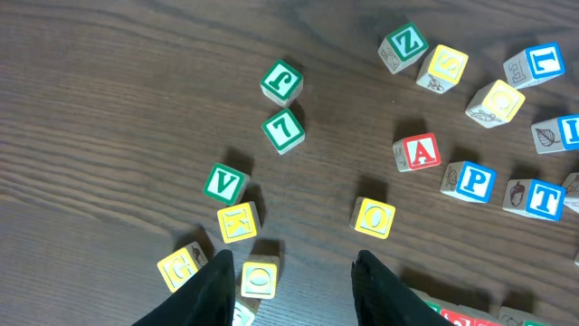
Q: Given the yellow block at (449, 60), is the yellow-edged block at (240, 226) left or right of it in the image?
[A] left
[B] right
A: A
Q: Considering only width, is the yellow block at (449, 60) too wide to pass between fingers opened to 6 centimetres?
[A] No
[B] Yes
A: A
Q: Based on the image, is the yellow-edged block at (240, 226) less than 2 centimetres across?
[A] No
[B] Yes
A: A
